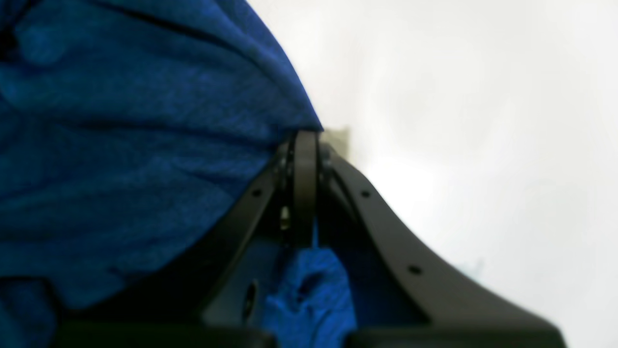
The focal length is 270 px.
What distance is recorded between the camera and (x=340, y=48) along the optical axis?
10.6 cm

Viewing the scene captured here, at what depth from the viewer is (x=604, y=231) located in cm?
13.9

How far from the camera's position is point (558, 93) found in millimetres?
115

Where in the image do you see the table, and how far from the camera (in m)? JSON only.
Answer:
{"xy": [459, 121], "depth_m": 0.117}

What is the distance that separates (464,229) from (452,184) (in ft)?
0.086

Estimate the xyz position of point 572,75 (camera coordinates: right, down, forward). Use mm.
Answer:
(114, -43, 113)

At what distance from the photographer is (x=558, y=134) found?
12.0 centimetres

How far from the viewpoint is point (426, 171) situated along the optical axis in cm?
12.2

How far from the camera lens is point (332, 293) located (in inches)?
4.88

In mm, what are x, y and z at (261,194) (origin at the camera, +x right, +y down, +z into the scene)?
(-15, 6, 82)

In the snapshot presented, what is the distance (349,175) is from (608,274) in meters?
0.179

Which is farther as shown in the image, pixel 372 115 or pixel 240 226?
pixel 372 115

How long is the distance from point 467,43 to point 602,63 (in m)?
0.063

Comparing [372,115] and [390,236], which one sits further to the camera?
[372,115]

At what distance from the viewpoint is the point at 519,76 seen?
0.112 metres

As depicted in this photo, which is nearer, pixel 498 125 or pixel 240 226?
pixel 240 226

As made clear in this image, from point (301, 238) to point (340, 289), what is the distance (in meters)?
0.043

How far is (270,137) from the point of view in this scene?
112 mm
